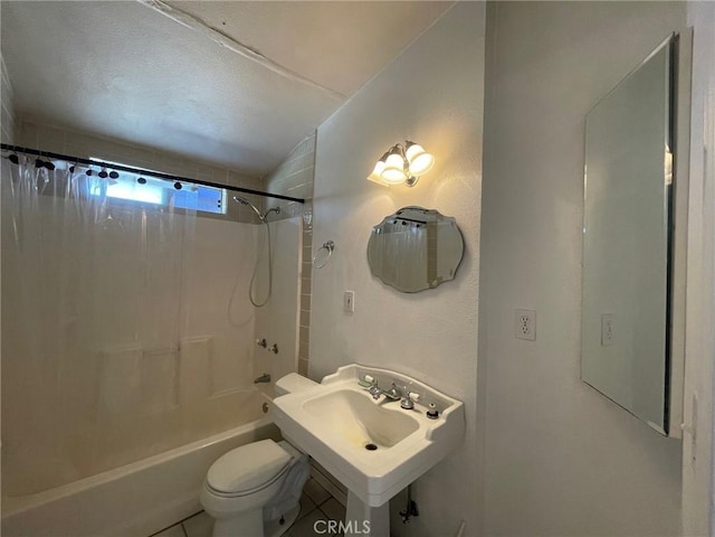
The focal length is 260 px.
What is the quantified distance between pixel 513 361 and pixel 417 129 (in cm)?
110

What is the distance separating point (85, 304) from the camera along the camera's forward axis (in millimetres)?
1503

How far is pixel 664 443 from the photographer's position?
69cm

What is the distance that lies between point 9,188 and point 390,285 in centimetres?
193

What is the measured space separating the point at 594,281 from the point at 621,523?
712mm

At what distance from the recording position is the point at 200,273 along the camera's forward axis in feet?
6.55

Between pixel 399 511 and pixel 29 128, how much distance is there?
2991 millimetres

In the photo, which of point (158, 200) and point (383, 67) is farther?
point (158, 200)

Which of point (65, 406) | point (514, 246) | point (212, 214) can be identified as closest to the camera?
point (514, 246)

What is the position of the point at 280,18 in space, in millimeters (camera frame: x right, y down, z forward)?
(-326, -1064, 1097)

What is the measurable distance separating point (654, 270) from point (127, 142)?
283cm

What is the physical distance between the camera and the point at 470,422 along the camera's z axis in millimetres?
1005

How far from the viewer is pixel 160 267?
1752 millimetres

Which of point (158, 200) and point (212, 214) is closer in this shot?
point (158, 200)

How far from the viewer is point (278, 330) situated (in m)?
2.06

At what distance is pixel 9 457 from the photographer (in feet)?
4.17

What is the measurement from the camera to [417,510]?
117 centimetres

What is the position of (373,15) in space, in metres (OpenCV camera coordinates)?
(0.07, -1.10, 1.12)

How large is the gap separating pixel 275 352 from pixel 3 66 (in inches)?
81.2

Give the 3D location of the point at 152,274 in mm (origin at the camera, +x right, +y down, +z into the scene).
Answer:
(-1375, 41, 1727)

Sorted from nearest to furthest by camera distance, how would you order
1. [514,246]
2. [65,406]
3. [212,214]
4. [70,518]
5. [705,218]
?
[705,218] → [514,246] → [70,518] → [65,406] → [212,214]

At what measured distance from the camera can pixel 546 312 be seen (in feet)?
3.03

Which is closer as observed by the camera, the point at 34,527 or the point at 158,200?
the point at 34,527
